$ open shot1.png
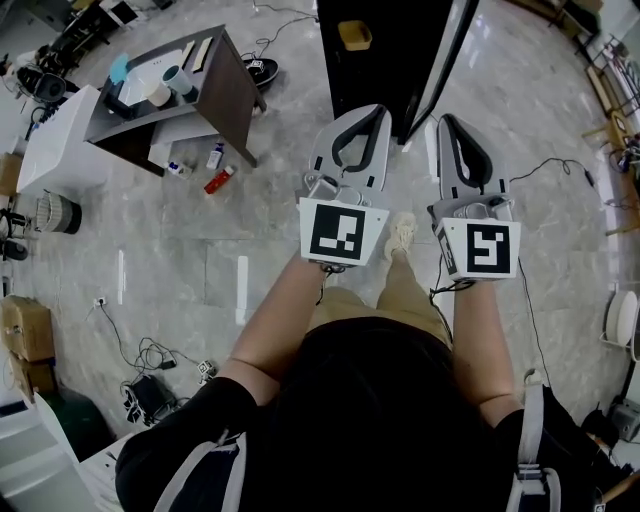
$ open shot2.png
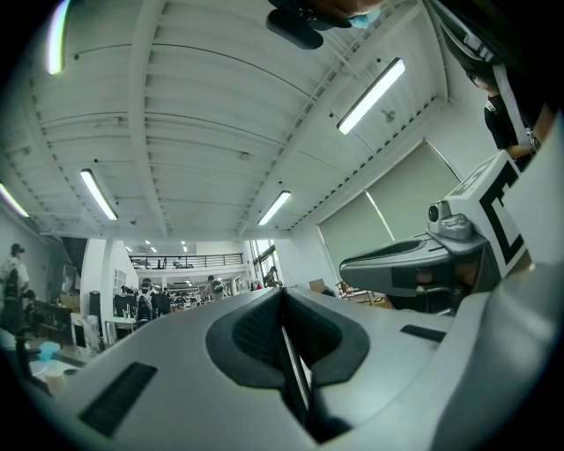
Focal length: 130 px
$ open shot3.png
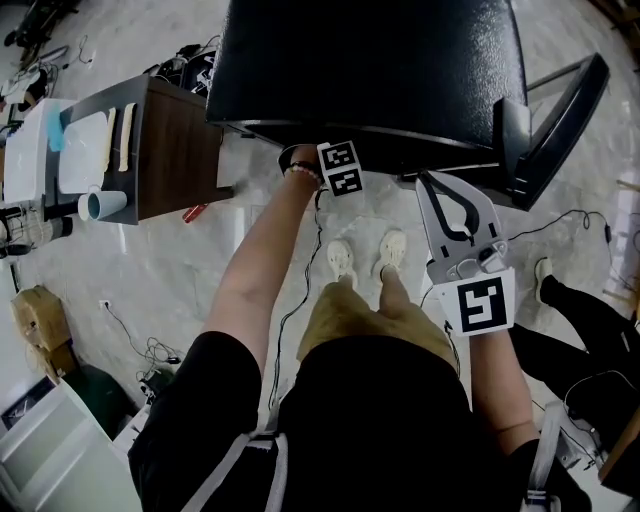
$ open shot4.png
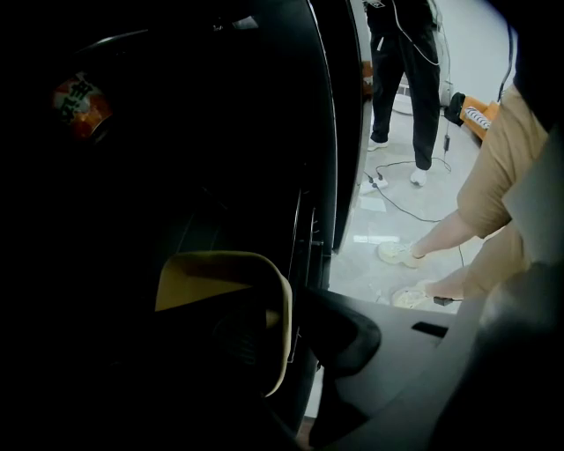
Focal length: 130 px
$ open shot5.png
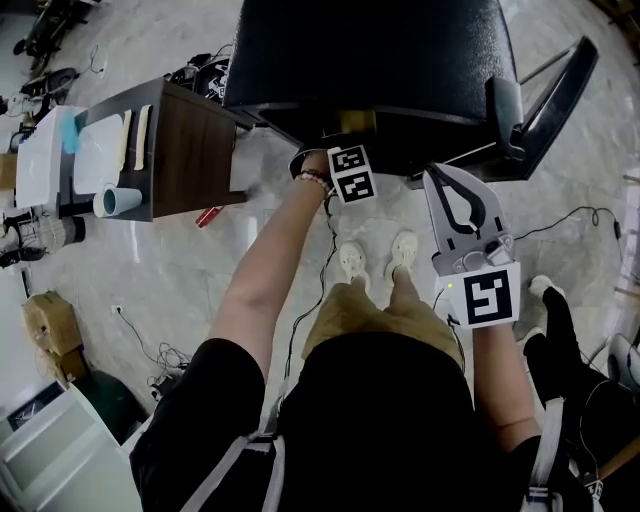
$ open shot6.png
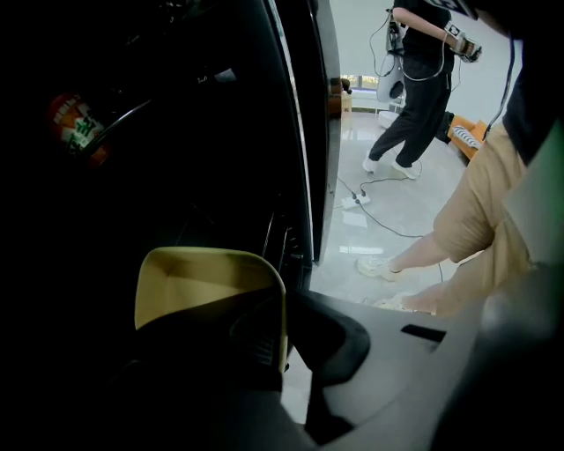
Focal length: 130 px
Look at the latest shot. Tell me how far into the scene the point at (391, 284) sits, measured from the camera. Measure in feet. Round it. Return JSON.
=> {"result_ft": 2}
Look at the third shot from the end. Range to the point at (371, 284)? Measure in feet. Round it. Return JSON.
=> {"result_ft": 2}
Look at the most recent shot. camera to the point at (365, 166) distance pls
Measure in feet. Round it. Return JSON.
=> {"result_ft": 4}
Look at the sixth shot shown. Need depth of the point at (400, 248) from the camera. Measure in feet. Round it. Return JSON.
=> {"result_ft": 3}
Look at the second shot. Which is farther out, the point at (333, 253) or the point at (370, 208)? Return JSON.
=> {"result": "point at (333, 253)"}
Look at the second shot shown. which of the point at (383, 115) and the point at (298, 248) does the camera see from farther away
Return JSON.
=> {"result": "point at (298, 248)"}
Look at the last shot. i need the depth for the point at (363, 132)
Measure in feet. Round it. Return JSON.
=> {"result_ft": 6}
